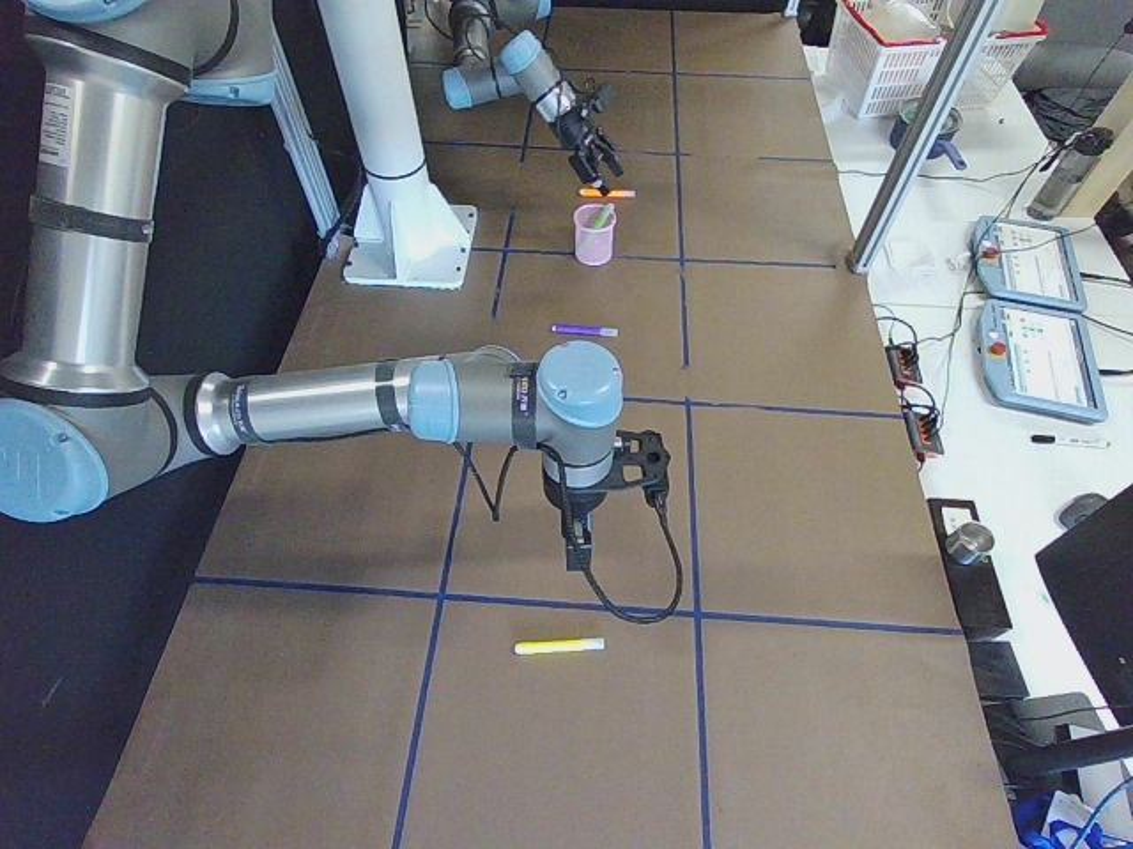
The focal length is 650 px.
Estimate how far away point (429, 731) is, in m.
0.912
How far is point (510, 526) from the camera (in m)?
1.090
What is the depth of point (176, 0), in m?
0.535
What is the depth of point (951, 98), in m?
1.102
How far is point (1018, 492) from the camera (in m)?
1.248
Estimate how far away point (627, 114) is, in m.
1.801
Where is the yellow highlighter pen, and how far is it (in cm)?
(540, 644), 97.1 cm
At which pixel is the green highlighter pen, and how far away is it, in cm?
(606, 213), 142.1 cm
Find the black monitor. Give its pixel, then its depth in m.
(1086, 570), 0.914 m
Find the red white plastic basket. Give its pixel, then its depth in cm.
(889, 57), 180.4 cm
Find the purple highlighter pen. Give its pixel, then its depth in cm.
(602, 331), 133.9 cm
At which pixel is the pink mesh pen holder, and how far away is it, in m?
(593, 230), 1.382 m
